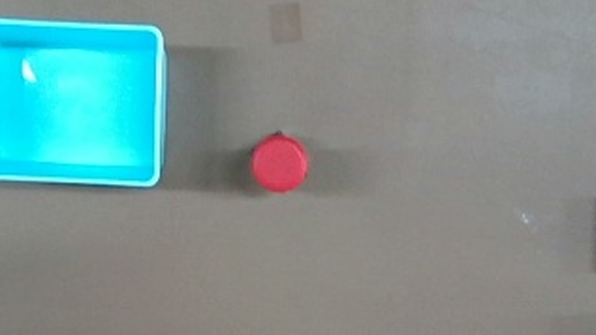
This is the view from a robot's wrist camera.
9 cm of clearance, enough for the red button located at [279, 159]? True or false?
True
